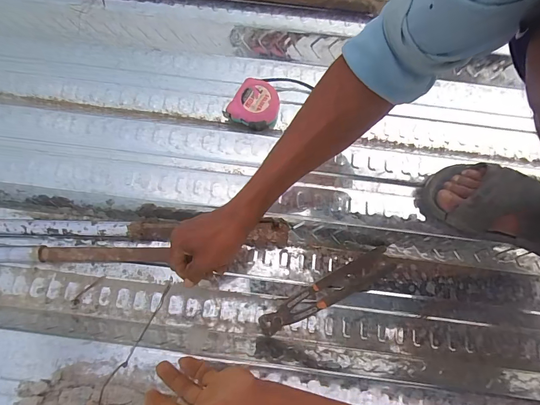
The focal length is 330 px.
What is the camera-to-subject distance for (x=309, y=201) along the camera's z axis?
0.509 m

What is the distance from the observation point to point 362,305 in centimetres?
50.4

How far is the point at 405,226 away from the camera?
1.636 ft

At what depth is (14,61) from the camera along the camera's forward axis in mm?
608

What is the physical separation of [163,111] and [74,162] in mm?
170

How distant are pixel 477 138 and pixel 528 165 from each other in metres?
0.090

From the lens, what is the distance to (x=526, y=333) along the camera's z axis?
504mm

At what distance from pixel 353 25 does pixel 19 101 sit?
1.977 feet

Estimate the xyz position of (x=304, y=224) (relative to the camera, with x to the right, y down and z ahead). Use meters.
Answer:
(0.052, 0.034, 0.504)

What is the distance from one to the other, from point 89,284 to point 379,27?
511 mm

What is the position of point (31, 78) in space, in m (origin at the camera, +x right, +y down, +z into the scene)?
(-0.429, -0.223, 0.600)

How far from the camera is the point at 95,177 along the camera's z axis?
508mm

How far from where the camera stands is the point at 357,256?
1.725 feet

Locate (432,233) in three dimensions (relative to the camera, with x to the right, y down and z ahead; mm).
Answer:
(243, 47, 498)

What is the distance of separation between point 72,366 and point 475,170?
624 mm

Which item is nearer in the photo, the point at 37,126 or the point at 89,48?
the point at 37,126

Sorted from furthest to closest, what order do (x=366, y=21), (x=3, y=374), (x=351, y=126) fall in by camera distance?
(x=366, y=21) > (x=3, y=374) > (x=351, y=126)

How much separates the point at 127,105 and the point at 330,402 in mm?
556

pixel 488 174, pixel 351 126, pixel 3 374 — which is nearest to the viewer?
pixel 351 126

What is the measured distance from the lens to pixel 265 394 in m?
0.264

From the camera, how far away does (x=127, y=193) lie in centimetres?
50.1

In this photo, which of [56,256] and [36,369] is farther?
[56,256]

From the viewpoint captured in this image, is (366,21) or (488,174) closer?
(488,174)
